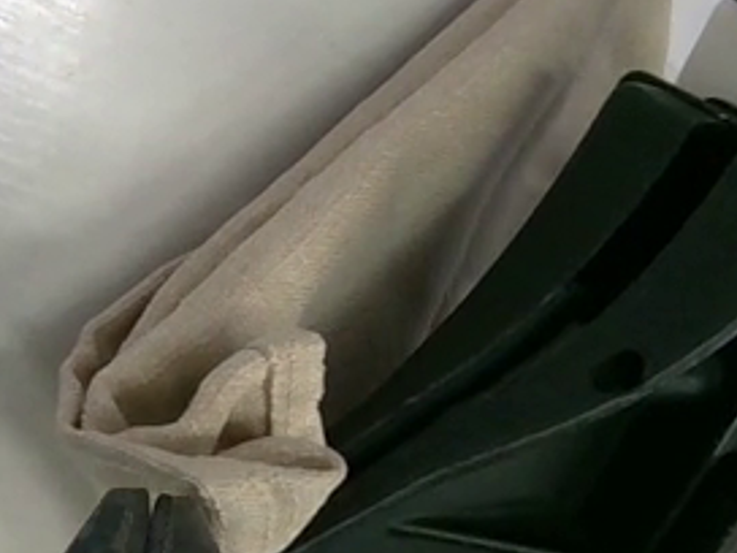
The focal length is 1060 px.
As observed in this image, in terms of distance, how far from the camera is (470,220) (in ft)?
0.770

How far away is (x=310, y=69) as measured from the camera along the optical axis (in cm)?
21.2

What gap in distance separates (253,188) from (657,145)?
0.074 m

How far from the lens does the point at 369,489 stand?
18.4 cm

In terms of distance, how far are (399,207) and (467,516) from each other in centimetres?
6.1

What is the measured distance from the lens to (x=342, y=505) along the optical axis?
7.22 inches

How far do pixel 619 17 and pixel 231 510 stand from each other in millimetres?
157

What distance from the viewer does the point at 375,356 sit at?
0.227m

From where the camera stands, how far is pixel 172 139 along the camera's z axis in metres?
0.191

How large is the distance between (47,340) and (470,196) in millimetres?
95

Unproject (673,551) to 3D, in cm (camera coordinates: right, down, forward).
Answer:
(5.6, 5.1, 20.3)

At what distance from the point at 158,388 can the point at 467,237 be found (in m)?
0.090

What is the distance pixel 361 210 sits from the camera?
0.205 metres

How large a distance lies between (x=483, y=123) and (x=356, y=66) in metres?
0.028

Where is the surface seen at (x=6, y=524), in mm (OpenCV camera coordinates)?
(-70, 48, 194)

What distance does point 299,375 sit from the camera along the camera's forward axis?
16.7 cm

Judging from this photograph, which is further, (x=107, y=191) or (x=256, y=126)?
(x=256, y=126)

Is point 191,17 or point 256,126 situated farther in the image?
point 256,126

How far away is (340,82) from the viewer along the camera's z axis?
0.724 feet

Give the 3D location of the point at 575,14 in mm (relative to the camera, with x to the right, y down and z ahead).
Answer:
(43, -55, 242)
